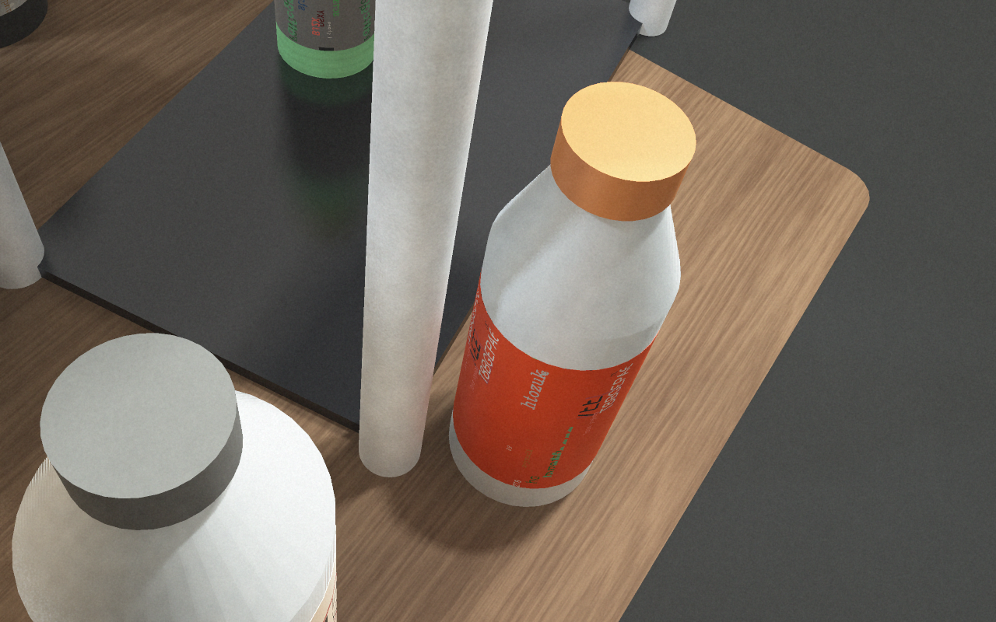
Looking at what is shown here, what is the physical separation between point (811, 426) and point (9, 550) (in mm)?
270

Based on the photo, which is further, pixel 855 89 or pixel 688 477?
pixel 855 89

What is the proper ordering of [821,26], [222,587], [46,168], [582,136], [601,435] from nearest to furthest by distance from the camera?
1. [222,587]
2. [582,136]
3. [601,435]
4. [46,168]
5. [821,26]

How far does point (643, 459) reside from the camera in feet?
1.09

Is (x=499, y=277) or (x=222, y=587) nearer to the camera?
(x=222, y=587)

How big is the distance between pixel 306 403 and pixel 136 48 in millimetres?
191

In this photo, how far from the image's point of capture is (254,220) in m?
0.36

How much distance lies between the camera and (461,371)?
29.0 centimetres

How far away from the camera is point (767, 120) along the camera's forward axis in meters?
0.44

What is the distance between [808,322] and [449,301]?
143mm

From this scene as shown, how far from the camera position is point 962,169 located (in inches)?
17.29

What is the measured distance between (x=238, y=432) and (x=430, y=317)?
0.287 ft

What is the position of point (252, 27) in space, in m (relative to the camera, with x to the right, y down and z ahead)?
(-0.108, -0.124, 0.417)

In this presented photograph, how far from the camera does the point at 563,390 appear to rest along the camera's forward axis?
0.823ft

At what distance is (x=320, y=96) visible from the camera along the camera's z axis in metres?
0.40

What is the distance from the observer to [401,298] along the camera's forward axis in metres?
0.23

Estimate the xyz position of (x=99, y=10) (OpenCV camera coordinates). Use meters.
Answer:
(-0.176, -0.132, 0.419)
